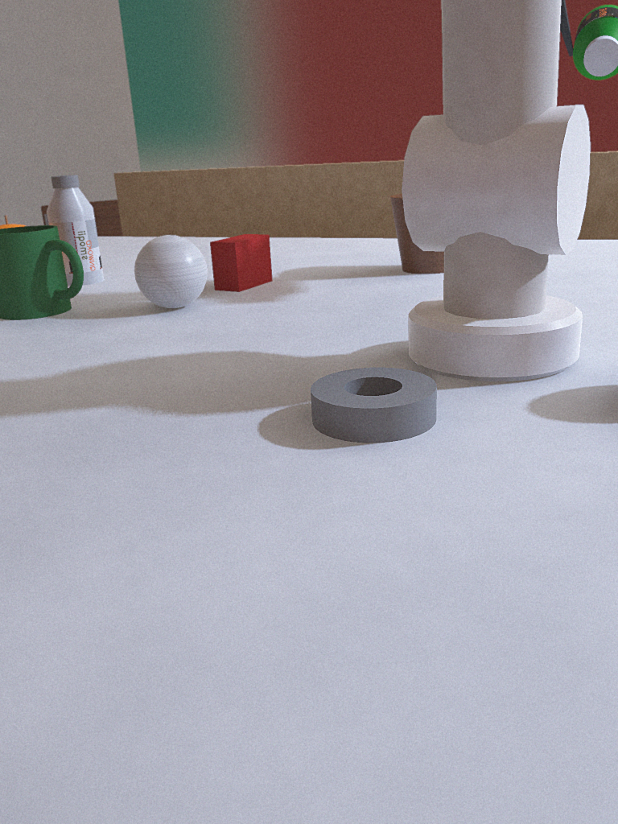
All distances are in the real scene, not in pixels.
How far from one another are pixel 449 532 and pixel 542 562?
3.8 cm

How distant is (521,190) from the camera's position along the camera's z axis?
40.8cm

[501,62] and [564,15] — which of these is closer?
[501,62]

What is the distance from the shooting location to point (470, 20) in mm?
395

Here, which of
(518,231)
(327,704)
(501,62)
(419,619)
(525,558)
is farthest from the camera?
(518,231)

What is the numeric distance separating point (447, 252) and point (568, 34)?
0.348 meters

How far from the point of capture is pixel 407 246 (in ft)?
2.617

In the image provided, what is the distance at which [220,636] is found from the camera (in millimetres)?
229

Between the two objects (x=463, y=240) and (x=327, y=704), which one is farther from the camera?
(x=463, y=240)

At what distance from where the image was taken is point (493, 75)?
15.77 inches

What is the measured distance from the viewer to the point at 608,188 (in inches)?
42.95

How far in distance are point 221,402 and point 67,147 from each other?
209.71 inches

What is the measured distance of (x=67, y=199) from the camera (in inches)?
32.51

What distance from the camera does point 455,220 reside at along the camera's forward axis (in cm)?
43.7

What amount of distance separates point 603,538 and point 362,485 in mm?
103

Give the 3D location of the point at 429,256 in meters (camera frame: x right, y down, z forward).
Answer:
(0.133, -0.172, 0.791)

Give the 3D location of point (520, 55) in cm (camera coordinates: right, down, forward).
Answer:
(11.7, -19.7, 39.5)
